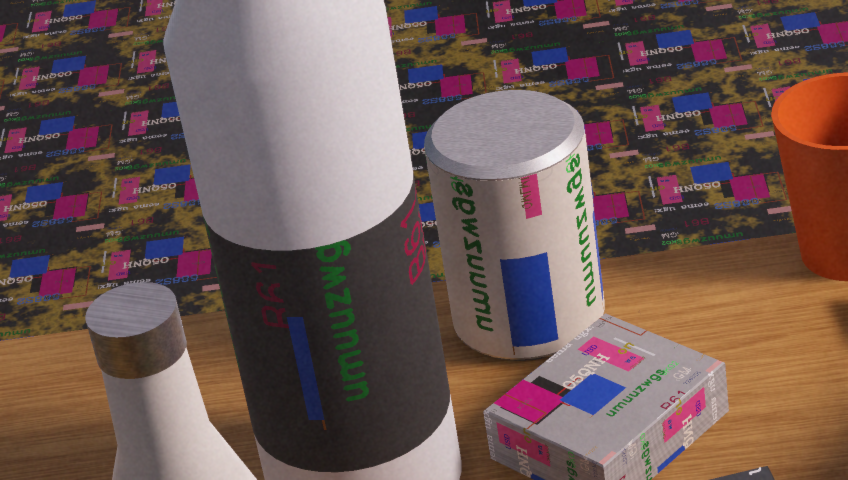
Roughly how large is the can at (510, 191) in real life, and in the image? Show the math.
Actual size: about 12.7 cm
Endpoints: (499, 91), (530, 359)
Size in pixels = sqrt((530 - 499)^2 + (359 - 91)^2) = 270 px
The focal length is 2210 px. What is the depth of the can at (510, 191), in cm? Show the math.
Distance = focal length * actual size / size in pixels = 2210 * 12.7 / 270 = 104.0 cm
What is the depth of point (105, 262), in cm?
252.0
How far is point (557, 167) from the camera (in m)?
0.992
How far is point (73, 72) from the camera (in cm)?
290.6
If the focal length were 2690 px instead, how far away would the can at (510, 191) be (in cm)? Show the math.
Distance = focal length * actual size / size in pixels = 2690 * 12.7 / 270 = 126.5 cm
